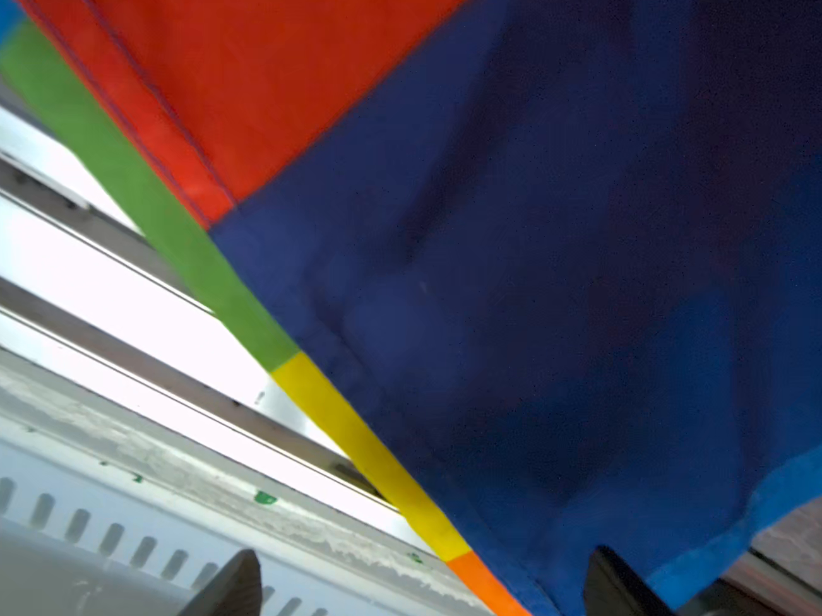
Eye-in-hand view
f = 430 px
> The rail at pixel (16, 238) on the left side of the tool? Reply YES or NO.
YES
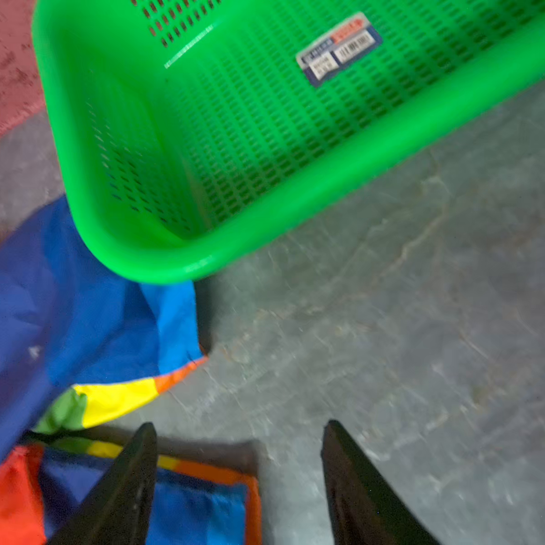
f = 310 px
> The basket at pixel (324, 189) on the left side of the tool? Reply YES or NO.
NO
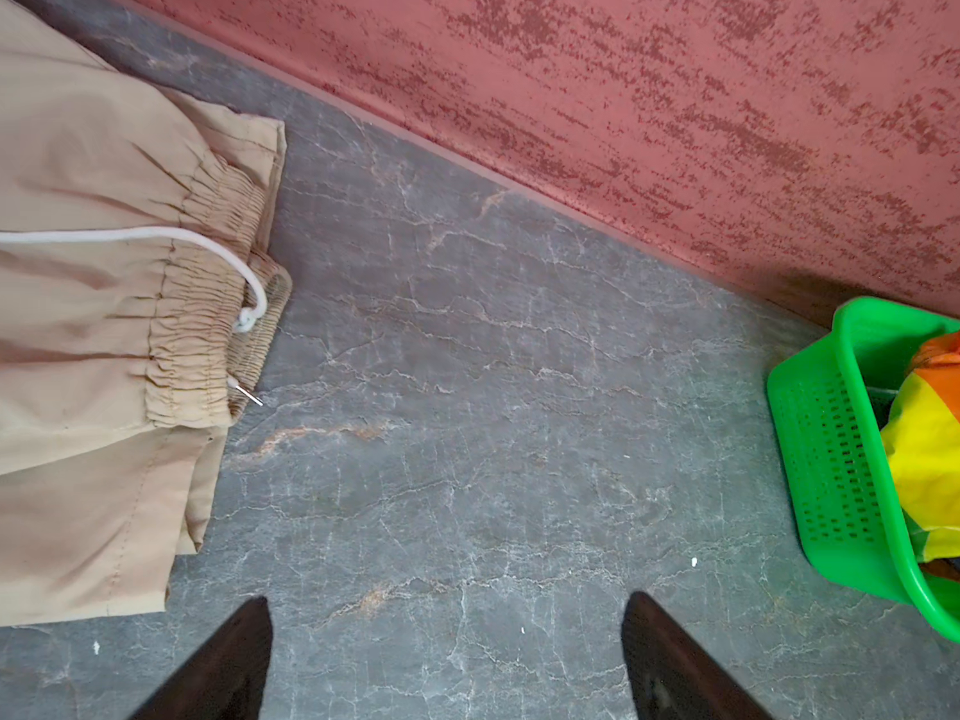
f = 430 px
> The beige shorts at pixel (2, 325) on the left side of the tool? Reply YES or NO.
YES
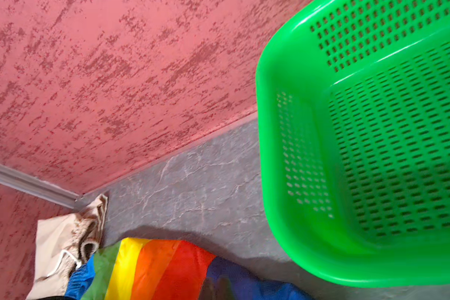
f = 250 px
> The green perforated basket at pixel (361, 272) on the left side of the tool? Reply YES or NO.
NO
